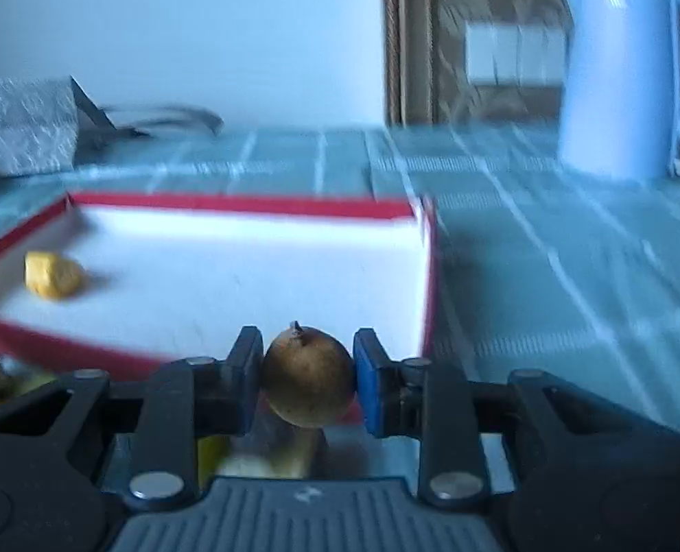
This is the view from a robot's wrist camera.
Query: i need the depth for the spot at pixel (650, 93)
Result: around 45.5 cm
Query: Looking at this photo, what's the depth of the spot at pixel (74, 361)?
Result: around 23.8 cm
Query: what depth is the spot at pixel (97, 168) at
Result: around 57.0 cm
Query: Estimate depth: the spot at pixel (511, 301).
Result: around 31.8 cm
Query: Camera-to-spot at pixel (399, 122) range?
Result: around 76.4 cm
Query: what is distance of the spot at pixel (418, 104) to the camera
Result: around 75.3 cm
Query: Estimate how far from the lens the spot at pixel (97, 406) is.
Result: around 7.9 cm
